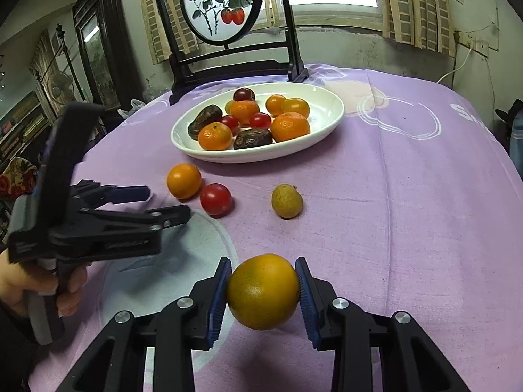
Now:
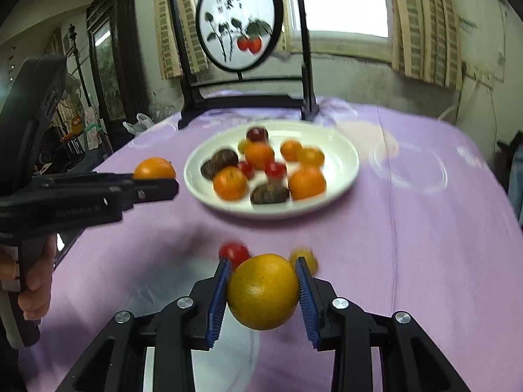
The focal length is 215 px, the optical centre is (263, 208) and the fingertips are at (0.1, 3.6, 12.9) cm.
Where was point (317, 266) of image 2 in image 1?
[302, 204]
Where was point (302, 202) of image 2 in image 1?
[285, 143]
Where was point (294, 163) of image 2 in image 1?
[279, 114]
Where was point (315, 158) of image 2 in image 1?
[299, 107]
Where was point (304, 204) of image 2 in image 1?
[287, 145]
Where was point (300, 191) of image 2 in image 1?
[282, 134]
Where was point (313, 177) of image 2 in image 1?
[296, 121]
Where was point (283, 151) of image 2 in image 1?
[268, 105]
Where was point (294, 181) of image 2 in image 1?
[276, 125]
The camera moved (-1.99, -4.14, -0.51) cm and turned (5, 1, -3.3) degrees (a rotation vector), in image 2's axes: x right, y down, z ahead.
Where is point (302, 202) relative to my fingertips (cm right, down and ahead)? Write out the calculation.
Match in image 1: (285, 143)
Lens distortion: small
With the camera's turn undone = (285, 143) rotated by (-5, -1, 3.3) degrees = (284, 164)
Parallax in y = 164 - 202 = -38 px
Pixels from centre = 164 - 208 = -44 px
Depth = (focal length × move down - pixels from centre × move ahead) / parallax = (215 × (-4.14) - (-44) × (-0.51)) / (-38) = (-890.1 - 22.44) / (-38) = -912.54 / (-38) = 24.0 cm
Right of the camera = (x - centre x) × depth / focal length = (302 - 263) × 24.0 / 215 = 4.4 cm
Down from the camera = (y - centre y) × depth / focal length = (202 - 208) × 24.0 / 215 = -0.7 cm
From the fingertips = (right, down, depth) - fingertips = (4.4, -0.7, 24.0) - (0.1, 3.6, 12.9) = (4.3, -4.3, 11.1) cm
Is that point where the fingertips would close? no
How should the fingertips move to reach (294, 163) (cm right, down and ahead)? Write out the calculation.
Match in image 1: (279, 114)
Lens distortion: too large to triangulate
Estimated depth ≈ 32.6 cm
Right of the camera ≈ 4.9 cm
Down from the camera ≈ -7.0 cm
From the fingertips = (right, down, depth) - fingertips = (4.9, -7.0, 32.6) - (0.1, 3.6, 12.9) = (4.8, -10.6, 19.7) cm
Is that point where the fingertips would close? no
